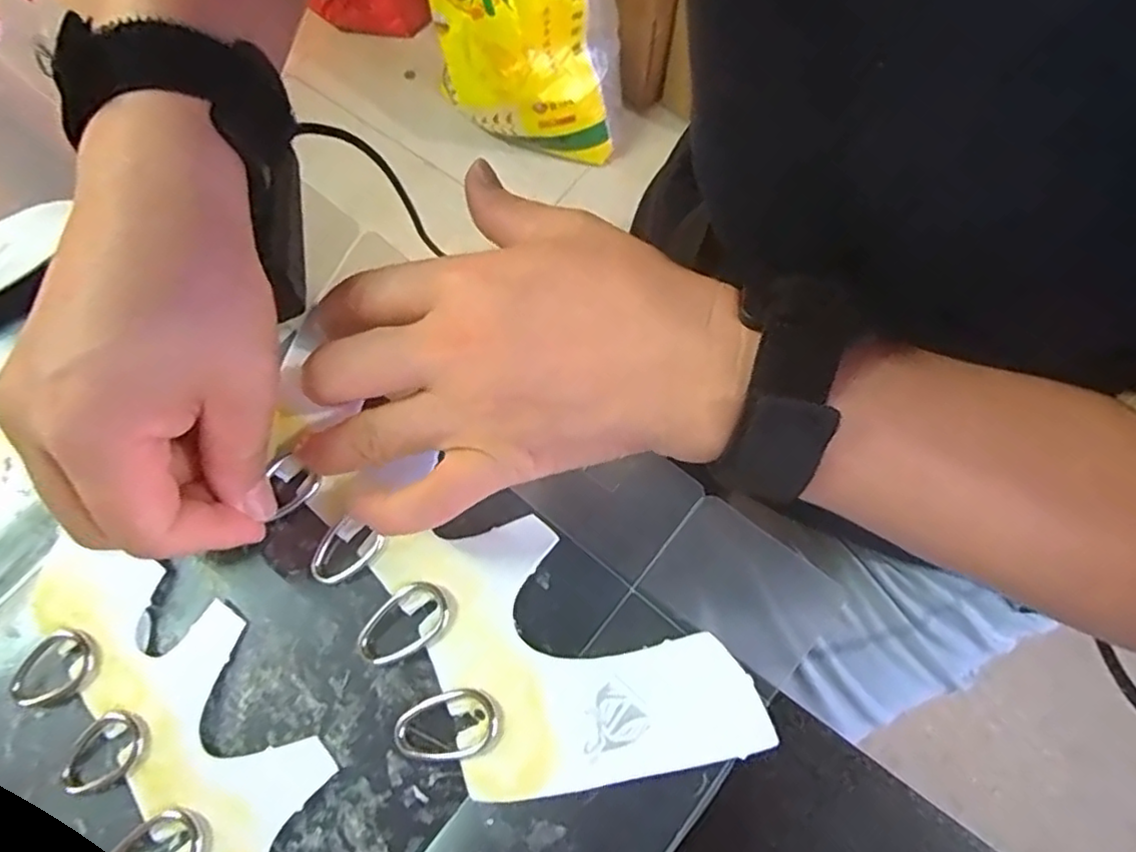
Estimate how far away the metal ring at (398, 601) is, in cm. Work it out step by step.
Edges: (363, 658), (444, 592)
Physical span ≈ 3.5 cm
Span in the image = √((444 - 363)² + (658 - 592)²) = 104 px
Focal length ≈ 650 px
Depth = focal length × physical span / span in the image = 650 × 3.5 / 104 = 21.9 cm
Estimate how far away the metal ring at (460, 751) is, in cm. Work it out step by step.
Edges: (394, 740), (500, 714)
Physical span ≈ 3.5 cm
Span in the image = √((500 - 394)² + (740 - 714)²) = 109 px
Depth = focal length × physical span / span in the image = 650 × 3.5 / 109 = 20.9 cm
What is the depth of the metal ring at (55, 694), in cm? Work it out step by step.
Edges: (87, 634), (22, 707)
Physical span ≈ 3.2 cm
Span in the image = √((87 - 22)² + (707 - 634)²) = 98 px
Depth = focal length × physical span / span in the image = 650 × 3.2 / 98 = 21.2 cm
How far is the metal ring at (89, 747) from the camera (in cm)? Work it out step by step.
Edges: (136, 715), (71, 795)
Physical span ≈ 3.2 cm
Span in the image = √((136 - 71)² + (795 - 715)²) = 103 px
Depth = focal length × physical span / span in the image = 650 × 3.2 / 103 = 20.2 cm
